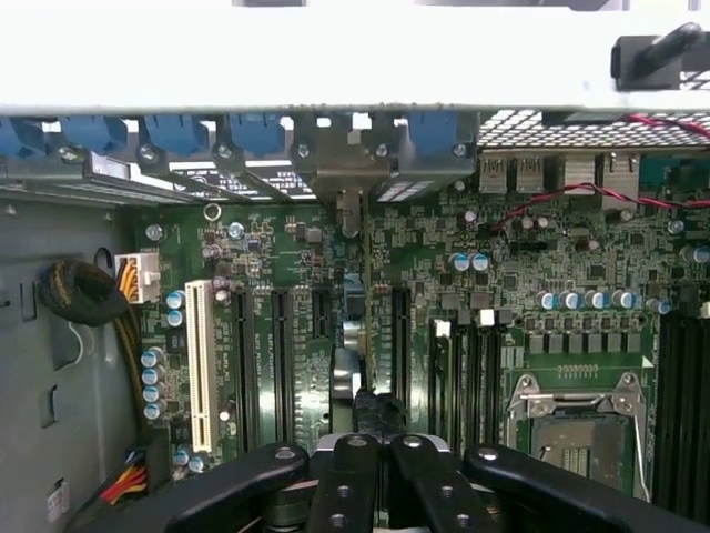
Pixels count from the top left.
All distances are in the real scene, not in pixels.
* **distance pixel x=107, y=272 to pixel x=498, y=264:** 0.196 m.
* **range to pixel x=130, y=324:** 0.220 m.
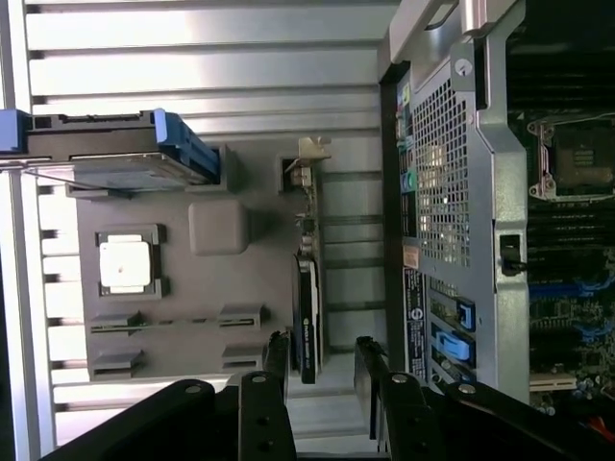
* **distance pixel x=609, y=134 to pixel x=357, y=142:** 0.222 m.
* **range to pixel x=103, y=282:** 0.317 m.
